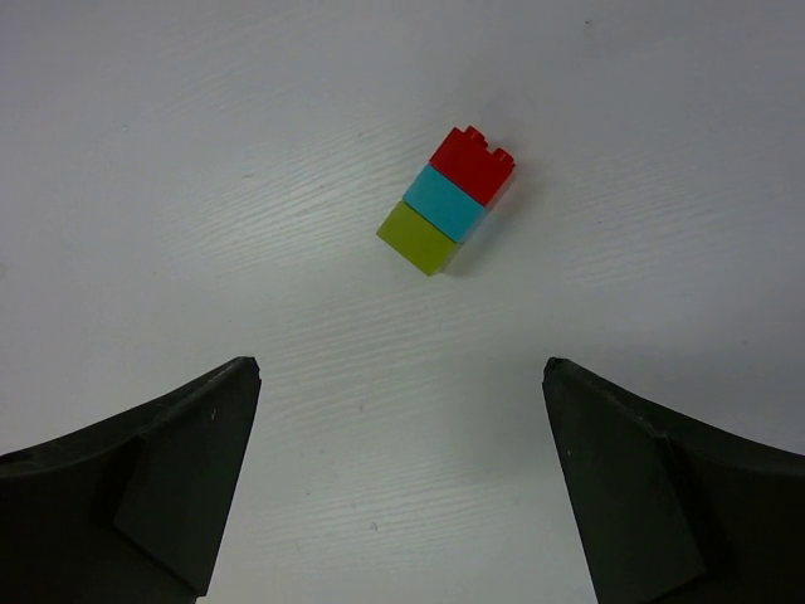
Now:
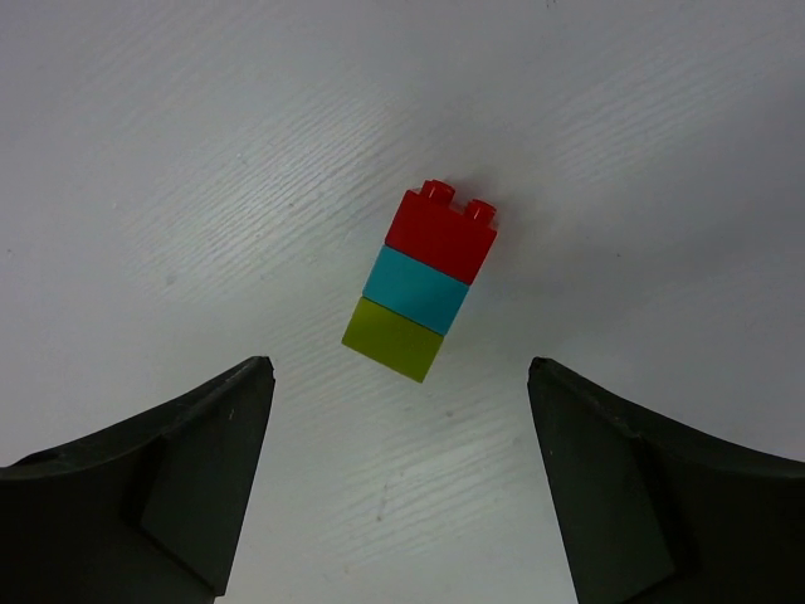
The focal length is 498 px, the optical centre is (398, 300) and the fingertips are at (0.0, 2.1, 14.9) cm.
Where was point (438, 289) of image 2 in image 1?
[460, 204]
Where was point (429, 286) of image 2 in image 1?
[453, 201]
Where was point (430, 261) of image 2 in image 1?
[459, 182]
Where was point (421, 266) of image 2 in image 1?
[451, 184]
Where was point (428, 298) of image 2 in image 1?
[450, 210]
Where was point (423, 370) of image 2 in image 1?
[434, 267]
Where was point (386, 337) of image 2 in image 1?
[412, 236]
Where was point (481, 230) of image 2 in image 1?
[501, 167]
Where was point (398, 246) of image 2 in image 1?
[437, 166]
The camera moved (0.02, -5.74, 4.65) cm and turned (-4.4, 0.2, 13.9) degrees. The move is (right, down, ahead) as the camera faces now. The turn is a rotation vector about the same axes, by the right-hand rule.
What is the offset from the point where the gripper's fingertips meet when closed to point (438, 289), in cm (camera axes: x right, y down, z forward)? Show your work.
Match in image 1: (460, 204)
Lens distortion: small
Corrected for the turn = (460, 204) rotated by (4.4, -0.2, -13.9) degrees = (429, 152)
Parallax in y = 152 - 289 = -137 px
Pixels from centre = 152 - 300 = -148 px
Depth = (focal length · move down - pixels from centre · move ahead) / parallax = (498 · (-5.74) - (-148) · 4.65) / (-137) = (-2858.52 - (-688.2)) / (-137) = -2170.32 / (-137) = 15.8 cm
Right of the camera = (x - centre x) · depth / focal length = (438 - 398) · 15.8 / 498 = 1.3 cm
Down from the camera = (y - centre y) · depth / focal length = (289 - 300) · 15.8 / 498 = -0.3 cm
Offset = (right, down, depth) - fingertips = (1.3, -0.3, 15.8) - (0.0, 2.1, 14.9) = (1.3, -2.4, 0.9) cm
Would closing now pinch that exact spot? no
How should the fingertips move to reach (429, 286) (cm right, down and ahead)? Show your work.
Match in image 1: (453, 201)
Lens distortion: small
Corrected for the turn = (453, 201) rotated by (4.4, -0.2, -13.9) degrees = (422, 151)
Parallax in y = 151 - 286 = -135 px
Pixels from centre = 151 - 300 = -149 px
Depth = (focal length · move down - pixels from centre · move ahead) / parallax = (498 · (-5.74) - (-149) · 4.65) / (-135) = (-2858.52 - (-692.85)) / (-135) = -2165.67 / (-135) = 16.0 cm
Right of the camera = (x - centre x) · depth / focal length = (429 - 398) · 16.0 / 498 = 1.0 cm
Down from the camera = (y - centre y) · depth / focal length = (286 - 300) · 16.0 / 498 = -0.4 cm
Offset = (right, down, depth) - fingertips = (1.0, -0.4, 16.0) - (0.0, 2.1, 14.9) = (1.0, -2.5, 1.1) cm
Would closing now pinch that exact spot? no
